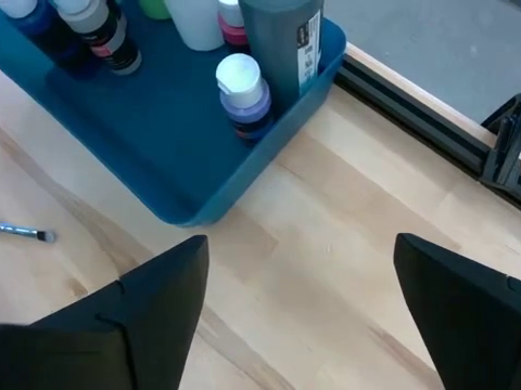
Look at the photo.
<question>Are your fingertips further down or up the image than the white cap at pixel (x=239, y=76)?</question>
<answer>Down</answer>
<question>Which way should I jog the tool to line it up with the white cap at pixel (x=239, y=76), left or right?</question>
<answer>Left</answer>
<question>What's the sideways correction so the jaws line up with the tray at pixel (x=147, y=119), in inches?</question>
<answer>5.1 inches to the left</answer>
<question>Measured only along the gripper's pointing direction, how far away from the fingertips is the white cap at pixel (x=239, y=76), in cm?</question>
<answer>12.8 centimetres</answer>
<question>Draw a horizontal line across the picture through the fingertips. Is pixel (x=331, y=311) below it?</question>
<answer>Yes</answer>
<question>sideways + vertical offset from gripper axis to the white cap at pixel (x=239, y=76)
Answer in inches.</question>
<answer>1.3 inches to the left, then 1.8 inches up</answer>
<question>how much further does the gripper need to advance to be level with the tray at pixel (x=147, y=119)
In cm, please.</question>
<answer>23.1 centimetres</answer>
